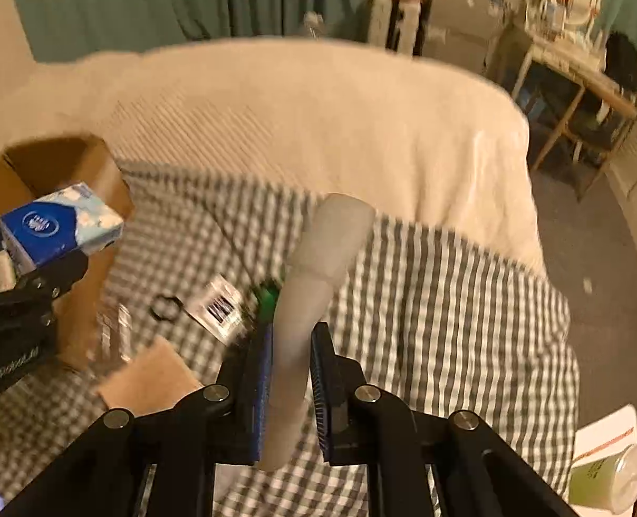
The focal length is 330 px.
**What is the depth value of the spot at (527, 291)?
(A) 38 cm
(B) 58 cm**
A

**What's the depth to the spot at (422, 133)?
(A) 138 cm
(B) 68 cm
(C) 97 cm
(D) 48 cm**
D

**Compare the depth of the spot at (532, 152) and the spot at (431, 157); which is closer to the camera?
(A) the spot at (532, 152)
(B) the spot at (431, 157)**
B

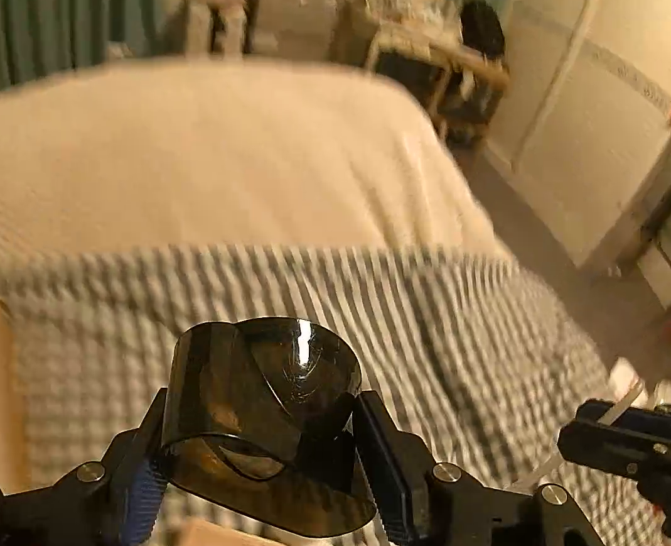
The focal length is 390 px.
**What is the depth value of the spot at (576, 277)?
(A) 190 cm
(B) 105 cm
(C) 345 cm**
A

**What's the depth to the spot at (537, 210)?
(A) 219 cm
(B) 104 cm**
A

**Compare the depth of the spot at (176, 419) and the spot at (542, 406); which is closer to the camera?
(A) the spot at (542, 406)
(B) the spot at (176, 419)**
B

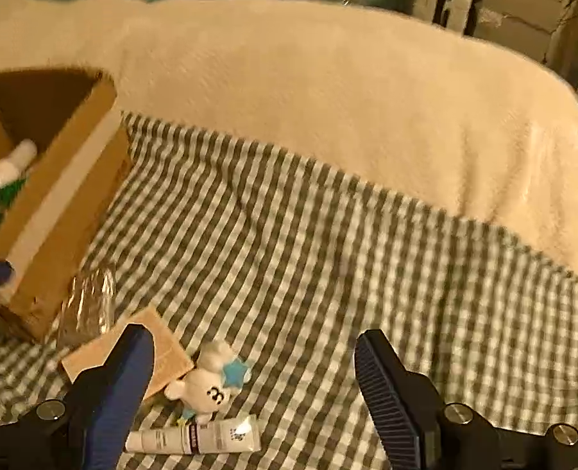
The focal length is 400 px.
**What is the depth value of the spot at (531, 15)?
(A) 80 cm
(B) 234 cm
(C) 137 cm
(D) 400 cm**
C

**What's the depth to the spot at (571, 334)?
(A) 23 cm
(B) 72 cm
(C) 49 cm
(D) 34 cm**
D

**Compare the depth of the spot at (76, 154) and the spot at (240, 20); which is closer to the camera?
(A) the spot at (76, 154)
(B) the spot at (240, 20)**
A

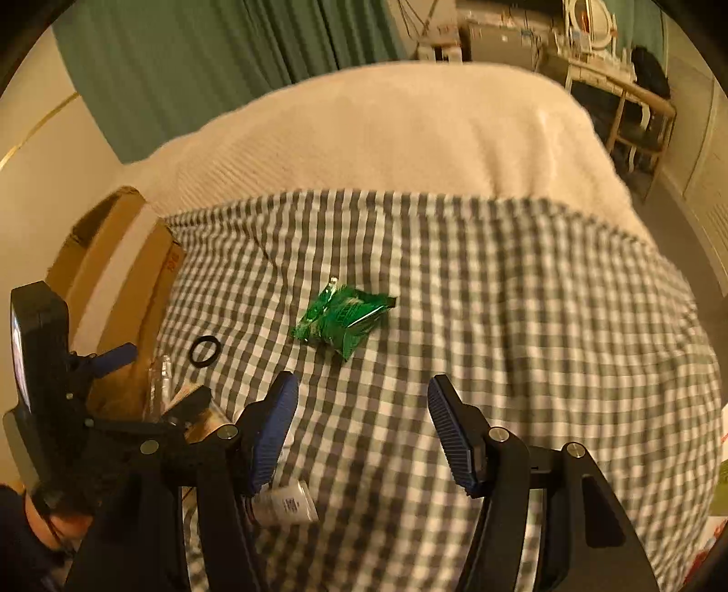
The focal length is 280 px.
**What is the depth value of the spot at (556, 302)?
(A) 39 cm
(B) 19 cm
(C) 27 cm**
B

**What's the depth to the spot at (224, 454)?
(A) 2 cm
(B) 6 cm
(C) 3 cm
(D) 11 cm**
B

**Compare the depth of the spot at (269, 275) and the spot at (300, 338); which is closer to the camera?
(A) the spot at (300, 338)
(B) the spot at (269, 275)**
A

